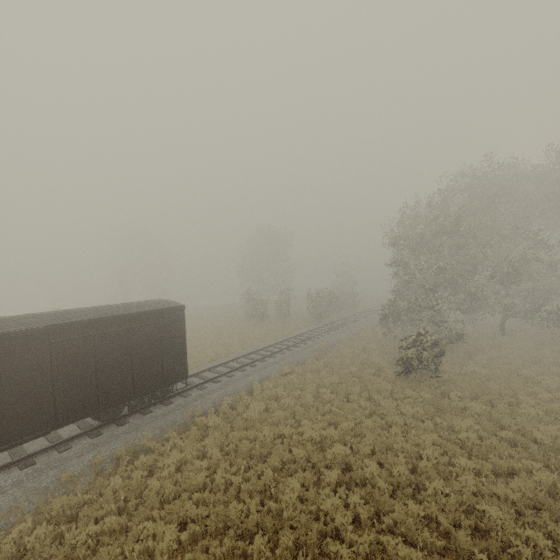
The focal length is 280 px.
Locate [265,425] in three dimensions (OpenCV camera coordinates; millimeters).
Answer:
(-639, 6447, 12391)

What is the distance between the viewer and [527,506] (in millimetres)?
7828

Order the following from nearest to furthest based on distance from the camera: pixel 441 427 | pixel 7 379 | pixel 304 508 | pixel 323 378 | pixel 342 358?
pixel 304 508 → pixel 7 379 → pixel 441 427 → pixel 323 378 → pixel 342 358

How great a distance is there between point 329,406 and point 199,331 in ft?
71.2

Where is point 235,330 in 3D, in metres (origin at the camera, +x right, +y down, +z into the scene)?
(-4.99, 5.68, 31.61)

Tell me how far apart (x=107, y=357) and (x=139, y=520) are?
565 centimetres

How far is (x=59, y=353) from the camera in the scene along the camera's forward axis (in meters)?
9.82

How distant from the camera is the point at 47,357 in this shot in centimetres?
955

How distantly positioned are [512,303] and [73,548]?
25980 millimetres

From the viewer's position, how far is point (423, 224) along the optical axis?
73.7 ft

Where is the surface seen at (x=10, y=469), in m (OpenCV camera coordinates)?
(-9.10, 6.39, 9.44)

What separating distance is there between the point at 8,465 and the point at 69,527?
3797 millimetres

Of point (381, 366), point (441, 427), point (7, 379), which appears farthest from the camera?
point (381, 366)

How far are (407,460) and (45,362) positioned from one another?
1294 cm

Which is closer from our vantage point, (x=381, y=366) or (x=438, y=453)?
(x=438, y=453)

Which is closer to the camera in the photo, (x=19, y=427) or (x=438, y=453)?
(x=19, y=427)

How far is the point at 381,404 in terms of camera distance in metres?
13.2

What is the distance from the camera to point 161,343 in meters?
12.8

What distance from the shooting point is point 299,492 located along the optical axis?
8484mm

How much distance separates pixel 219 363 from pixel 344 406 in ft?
29.3

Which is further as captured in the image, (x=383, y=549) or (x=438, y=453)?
(x=438, y=453)

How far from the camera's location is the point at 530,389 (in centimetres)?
1446
